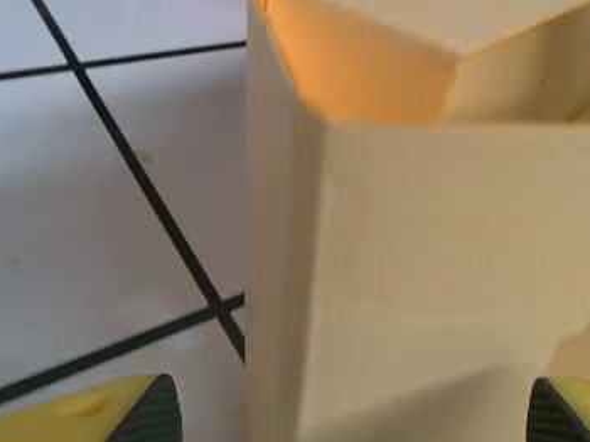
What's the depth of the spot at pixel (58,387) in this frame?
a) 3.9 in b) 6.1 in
b)
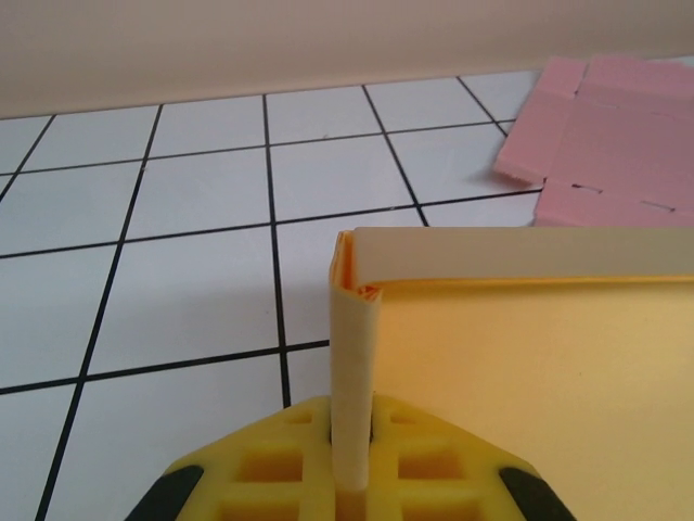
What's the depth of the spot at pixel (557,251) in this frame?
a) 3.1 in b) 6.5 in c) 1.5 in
a)
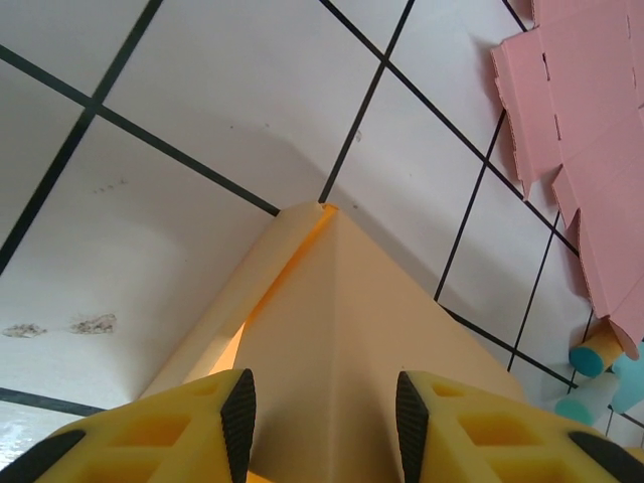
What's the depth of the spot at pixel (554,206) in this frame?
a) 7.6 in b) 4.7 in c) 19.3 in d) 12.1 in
d)
